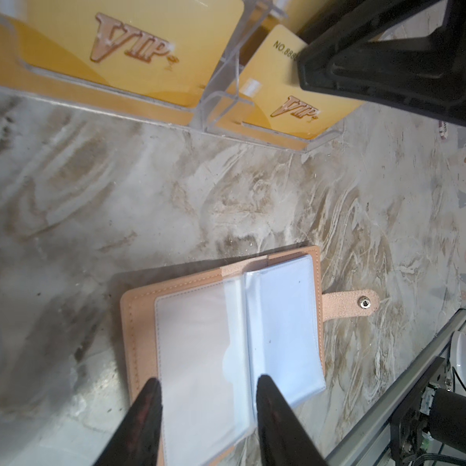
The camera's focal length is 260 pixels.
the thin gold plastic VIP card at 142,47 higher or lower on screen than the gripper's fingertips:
higher
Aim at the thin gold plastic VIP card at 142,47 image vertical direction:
up
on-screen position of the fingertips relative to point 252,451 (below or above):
above
